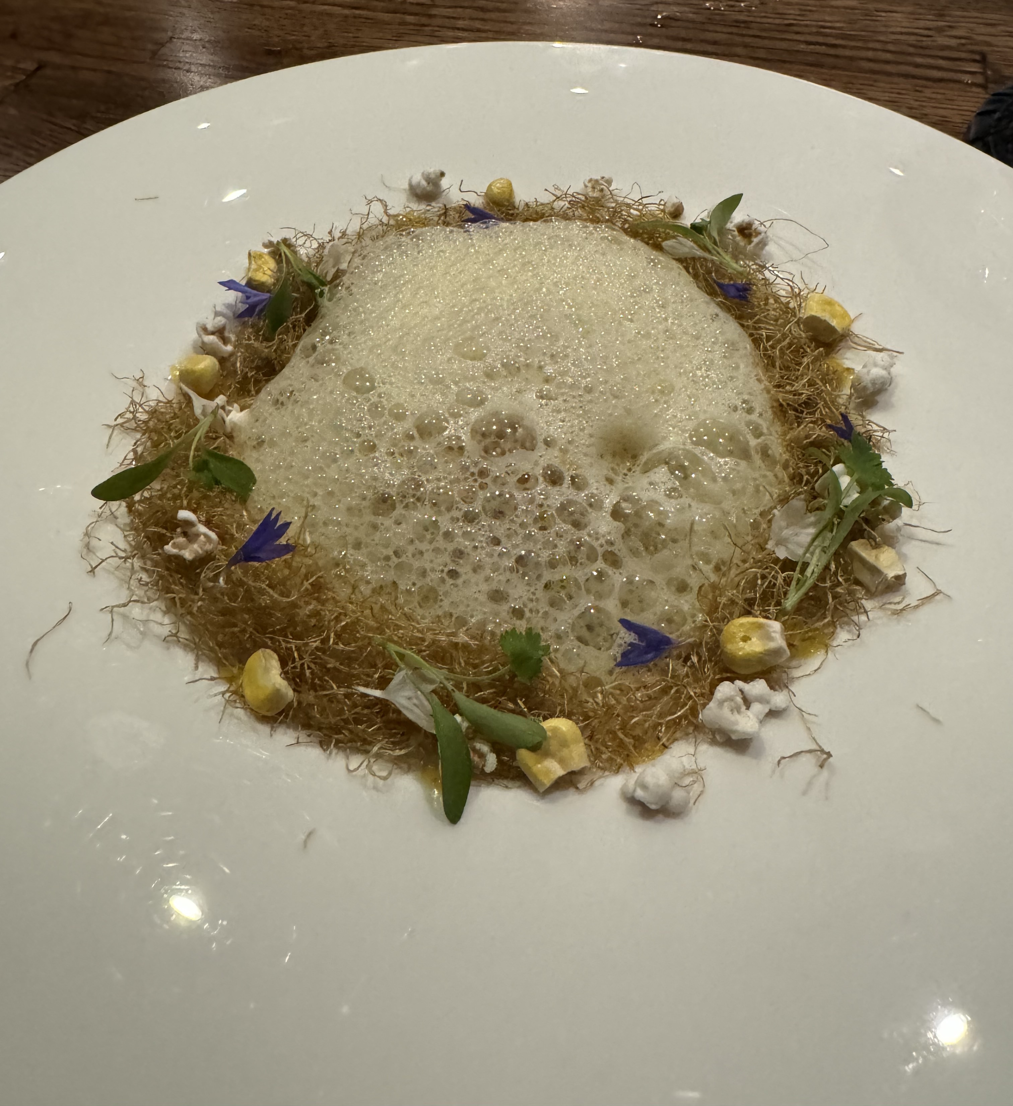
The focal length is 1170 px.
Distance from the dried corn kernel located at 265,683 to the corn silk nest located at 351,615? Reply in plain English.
~19 mm
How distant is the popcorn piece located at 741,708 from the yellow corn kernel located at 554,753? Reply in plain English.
Somewhere around 29 mm.
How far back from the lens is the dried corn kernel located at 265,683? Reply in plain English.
I'd estimate 179 mm.
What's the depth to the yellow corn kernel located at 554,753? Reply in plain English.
That's 175 mm.
